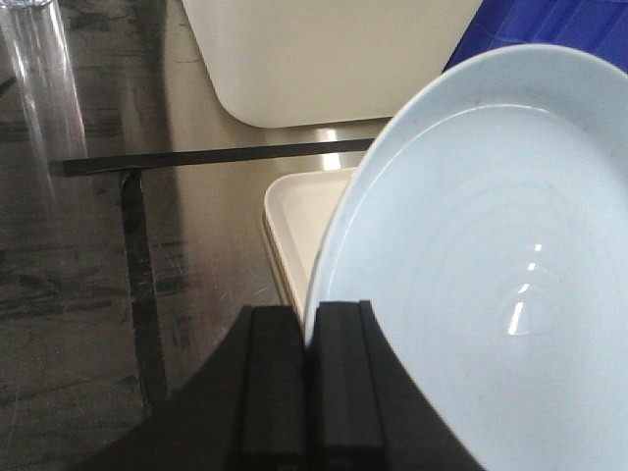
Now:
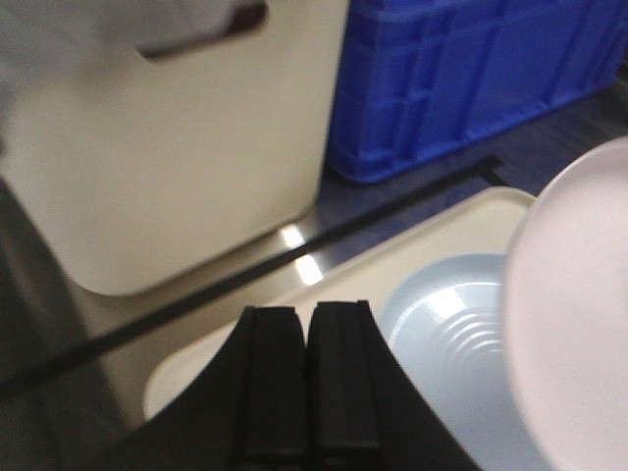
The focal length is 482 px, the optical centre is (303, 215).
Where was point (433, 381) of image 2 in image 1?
[485, 259]
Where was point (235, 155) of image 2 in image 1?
[385, 37]
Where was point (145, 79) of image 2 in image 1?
out of view
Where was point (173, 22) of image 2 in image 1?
out of view
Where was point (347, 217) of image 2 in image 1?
hidden
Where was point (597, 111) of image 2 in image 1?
out of view
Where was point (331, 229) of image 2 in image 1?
hidden
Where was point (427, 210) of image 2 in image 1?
hidden
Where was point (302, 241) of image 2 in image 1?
hidden
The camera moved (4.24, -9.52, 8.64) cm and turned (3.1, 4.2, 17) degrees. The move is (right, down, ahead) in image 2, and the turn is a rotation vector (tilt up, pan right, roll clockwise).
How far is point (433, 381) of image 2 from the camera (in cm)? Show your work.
Same point in image 1: (485, 259)
Lens distortion: small
Corrected for the turn = (485, 259) rotated by (-3.1, -4.2, -17) degrees = (455, 235)
Disparity in y = 235 − 381 = -146 px
Pixels from centre = 235 − 215 = 20 px
Depth = (focal length × move down − pixels from centre × move ahead) / disparity = (482 × (-9.52) − 20 × 8.64) / (-146) = (-4588.64 − 172.8) / (-146) = -4761.44 / (-146) = 32.6 cm
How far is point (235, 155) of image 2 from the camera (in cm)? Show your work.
Same point in image 1: (385, 37)
Lens distortion: small
Corrected for the turn = (385, 37) rotated by (-3.1, -4.2, -17) degrees = (298, 56)
Disparity in y = 56 − 155 = -99 px
Pixels from centre = 56 − 215 = -159 px
Depth = (focal length × move down − pixels from centre × move ahead) / disparity = (482 × (-9.52) − (-159) × 8.64) / (-99) = (-4588.64 − (-1373.76)) / (-99) = -3214.88 / (-99) = 32.5 cm
